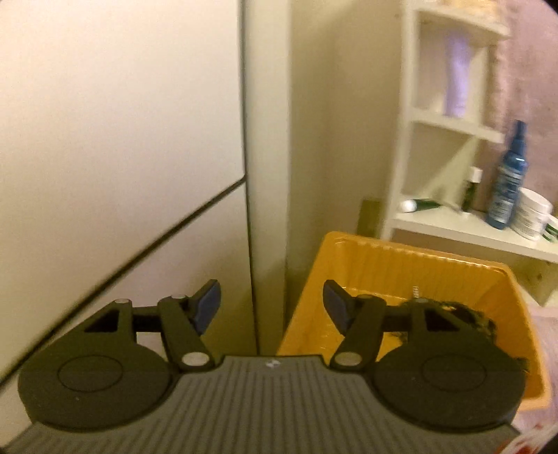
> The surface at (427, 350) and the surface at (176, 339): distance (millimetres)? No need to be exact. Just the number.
80
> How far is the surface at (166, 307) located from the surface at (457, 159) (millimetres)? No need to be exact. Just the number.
474
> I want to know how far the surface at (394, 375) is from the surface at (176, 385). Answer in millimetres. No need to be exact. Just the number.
56
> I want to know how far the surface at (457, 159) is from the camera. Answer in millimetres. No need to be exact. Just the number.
313
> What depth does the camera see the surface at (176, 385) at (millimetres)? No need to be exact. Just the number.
43
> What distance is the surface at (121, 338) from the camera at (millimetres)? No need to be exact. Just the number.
55
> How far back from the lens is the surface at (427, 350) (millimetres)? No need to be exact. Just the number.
50
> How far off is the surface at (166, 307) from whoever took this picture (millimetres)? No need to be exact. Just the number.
82
